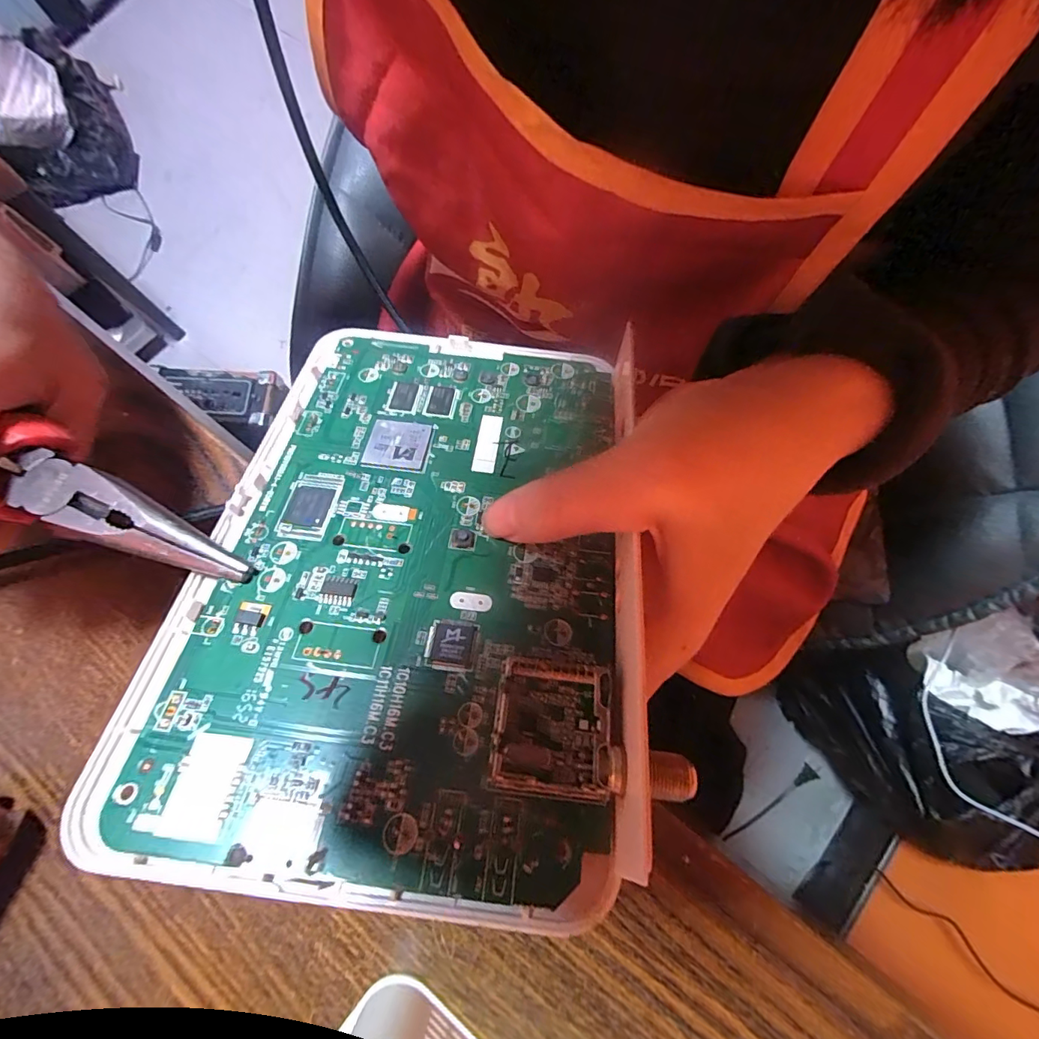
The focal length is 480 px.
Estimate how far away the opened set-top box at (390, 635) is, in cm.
13.4
